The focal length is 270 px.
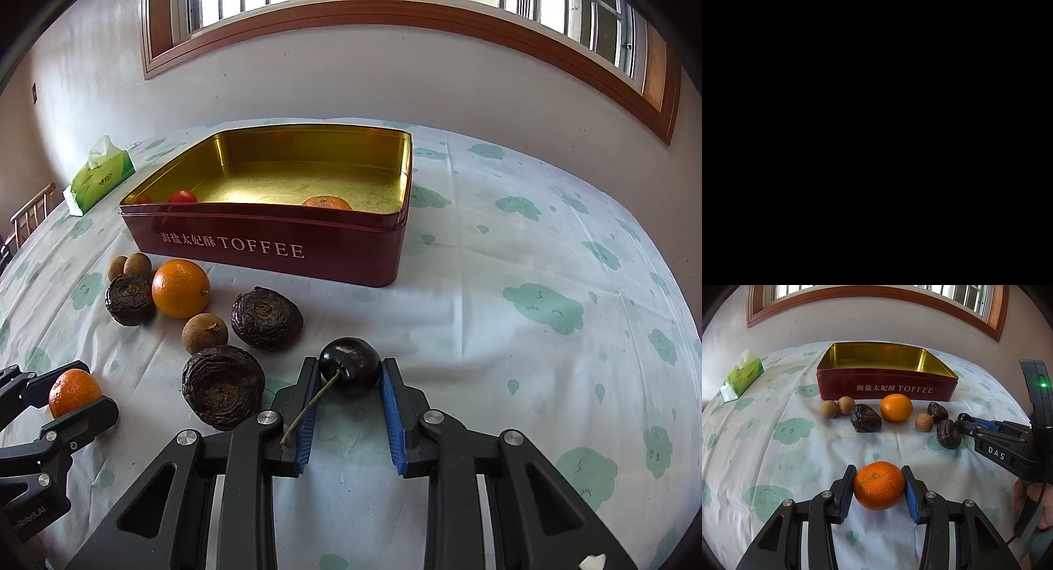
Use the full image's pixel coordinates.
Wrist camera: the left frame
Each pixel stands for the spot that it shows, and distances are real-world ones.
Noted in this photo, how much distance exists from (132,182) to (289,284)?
1.321ft

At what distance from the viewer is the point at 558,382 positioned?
0.12 m

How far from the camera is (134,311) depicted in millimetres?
131

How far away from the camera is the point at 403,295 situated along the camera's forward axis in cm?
16.2

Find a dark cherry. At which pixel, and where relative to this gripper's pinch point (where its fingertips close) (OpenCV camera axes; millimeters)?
(350,359), offset (-1, -10, -18)

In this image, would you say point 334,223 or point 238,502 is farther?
point 334,223

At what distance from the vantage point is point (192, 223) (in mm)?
152

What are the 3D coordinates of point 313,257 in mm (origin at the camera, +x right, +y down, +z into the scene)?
(-21, -23, 156)

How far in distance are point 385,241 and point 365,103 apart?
533mm

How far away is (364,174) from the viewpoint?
26.6cm

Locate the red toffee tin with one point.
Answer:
[272,245]

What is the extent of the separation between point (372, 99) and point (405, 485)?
644mm

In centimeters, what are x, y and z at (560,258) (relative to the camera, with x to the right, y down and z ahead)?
(19.1, -3.5, 19.1)

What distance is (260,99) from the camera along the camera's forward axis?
1.722 feet

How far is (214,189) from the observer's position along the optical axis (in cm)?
25.6

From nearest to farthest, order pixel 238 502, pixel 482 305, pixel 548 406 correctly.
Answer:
pixel 238 502, pixel 548 406, pixel 482 305

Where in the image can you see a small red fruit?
[182, 196]

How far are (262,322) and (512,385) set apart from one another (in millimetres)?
135

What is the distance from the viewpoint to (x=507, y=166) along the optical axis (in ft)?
1.05

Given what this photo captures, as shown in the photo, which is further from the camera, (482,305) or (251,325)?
(482,305)
